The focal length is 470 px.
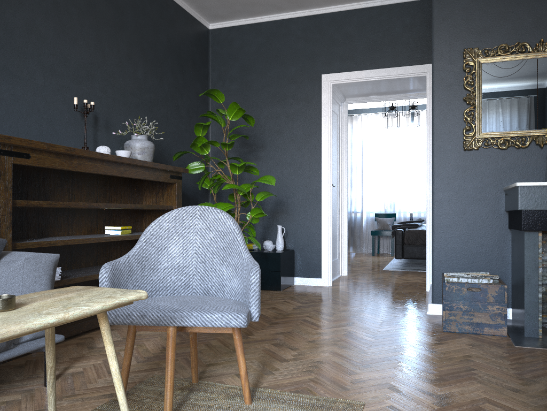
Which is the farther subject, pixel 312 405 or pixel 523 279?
pixel 523 279

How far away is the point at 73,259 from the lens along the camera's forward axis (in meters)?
3.44

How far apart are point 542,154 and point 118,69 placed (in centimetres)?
340

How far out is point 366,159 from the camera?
9495mm

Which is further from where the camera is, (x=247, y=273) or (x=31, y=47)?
(x=31, y=47)

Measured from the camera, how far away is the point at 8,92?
2.96 meters

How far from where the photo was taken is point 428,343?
283 cm

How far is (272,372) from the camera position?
2316 mm

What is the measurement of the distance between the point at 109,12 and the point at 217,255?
2.77 m

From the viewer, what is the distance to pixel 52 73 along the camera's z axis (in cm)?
330

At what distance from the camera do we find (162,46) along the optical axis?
463cm

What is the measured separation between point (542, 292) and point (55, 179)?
11.6 feet

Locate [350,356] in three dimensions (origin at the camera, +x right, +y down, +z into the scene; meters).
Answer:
(0.42, 0.78, 2.58)

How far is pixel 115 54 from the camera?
3.95m

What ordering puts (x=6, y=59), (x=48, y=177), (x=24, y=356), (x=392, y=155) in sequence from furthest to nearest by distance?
(x=392, y=155) → (x=48, y=177) → (x=6, y=59) → (x=24, y=356)

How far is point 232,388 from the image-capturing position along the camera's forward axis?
6.84ft

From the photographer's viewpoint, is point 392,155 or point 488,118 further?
point 392,155

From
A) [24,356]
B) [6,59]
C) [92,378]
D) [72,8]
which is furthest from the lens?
[72,8]

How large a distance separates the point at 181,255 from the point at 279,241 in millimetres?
2892

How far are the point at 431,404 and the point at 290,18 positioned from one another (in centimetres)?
446

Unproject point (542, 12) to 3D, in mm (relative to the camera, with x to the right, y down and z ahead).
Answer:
(1957, -1460, 3446)

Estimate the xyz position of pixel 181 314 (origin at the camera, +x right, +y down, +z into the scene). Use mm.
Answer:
(-344, 377, 1768)

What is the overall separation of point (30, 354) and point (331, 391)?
1.68 m
